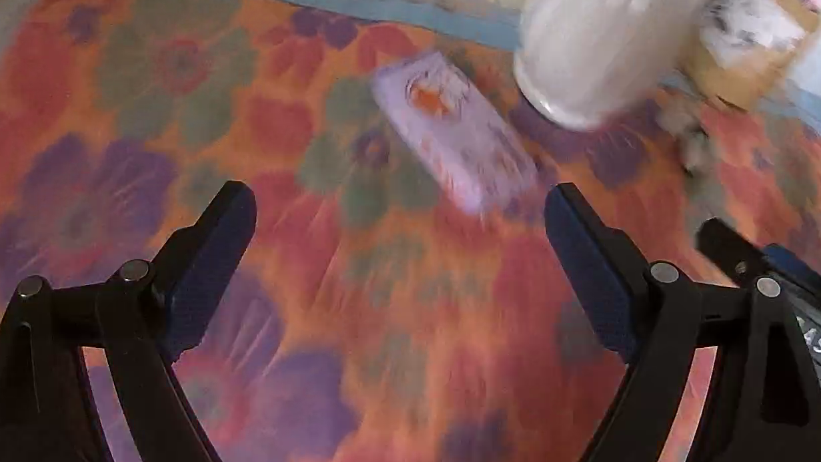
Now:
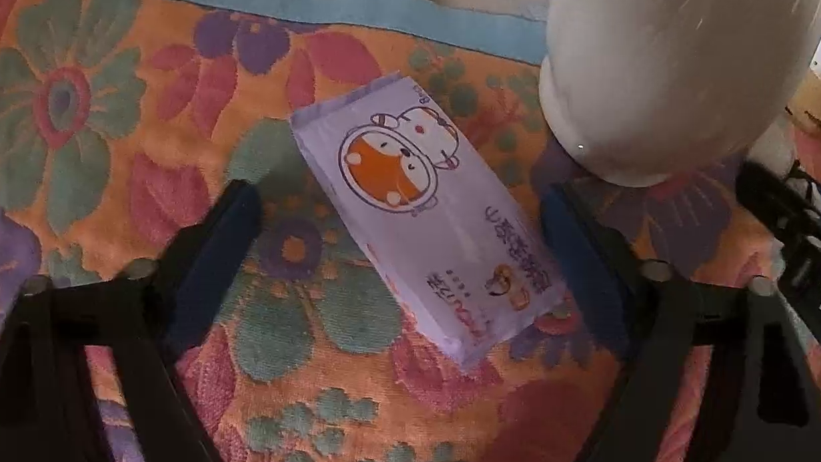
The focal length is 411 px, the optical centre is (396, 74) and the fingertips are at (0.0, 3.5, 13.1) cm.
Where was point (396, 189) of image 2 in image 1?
[439, 109]
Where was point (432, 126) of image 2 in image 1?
[454, 78]
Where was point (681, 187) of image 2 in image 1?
[608, 131]
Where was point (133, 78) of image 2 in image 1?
[245, 48]
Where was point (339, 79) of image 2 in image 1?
[392, 53]
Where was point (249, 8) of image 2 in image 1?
[325, 7]
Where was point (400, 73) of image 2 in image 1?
[433, 49]
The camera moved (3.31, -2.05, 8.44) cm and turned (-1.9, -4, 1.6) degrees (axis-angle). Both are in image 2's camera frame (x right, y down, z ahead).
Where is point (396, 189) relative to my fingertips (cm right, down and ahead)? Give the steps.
Match in image 1: (439, 109)
Lens distortion: small
Corrected for the turn = (439, 109) rotated by (1.9, 4, -1.6) degrees = (469, 94)
Shift in y = 94 − 189 = -95 px
Pixels from centre = 94 − 74 = 20 px
Depth = (focal length × move down − pixels from centre × move ahead) / shift = (411 × (-2.05) − 20 × 8.44) / (-95) = (-842.55 − 168.8) / (-95) = -1011.35 / (-95) = 10.6 cm
Right of the camera = (x − centre x) × depth / focal length = (396 − 396) × 10.6 / 411 = 0.0 cm
Down from the camera = (y − centre y) × depth / focal length = (189 − 74) × 10.6 / 411 = 3.0 cm
From the fingertips = (right, down, depth) − fingertips = (0.0, 3.0, 10.6) − (0.0, 3.5, 13.1) = (0.0, -0.5, -2.5) cm
Between the fingers? maybe
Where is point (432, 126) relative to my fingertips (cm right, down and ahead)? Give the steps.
Match in image 1: (454, 78)
Lens distortion: small
Corrected for the turn = (454, 78) rotated by (1.9, 4, -1.6) degrees = (484, 62)
Shift in y = 62 − 126 = -64 px
Pixels from centre = 62 − 74 = -12 px
Depth = (focal length × move down − pixels from centre × move ahead) / shift = (411 × (-2.05) − (-12) × 8.44) / (-64) = (-842.55 − (-101.28)) / (-64) = -741.27 / (-64) = 11.6 cm
Right of the camera = (x − centre x) × depth / focal length = (432 − 396) × 11.6 / 411 = 1.0 cm
Down from the camera = (y − centre y) × depth / focal length = (126 − 74) × 11.6 / 411 = 1.5 cm
From the fingertips = (right, down, depth) − fingertips = (1.0, 1.5, 11.6) − (0.0, 3.5, 13.1) = (1.0, -2.0, -1.5) cm
Between the fingers? no
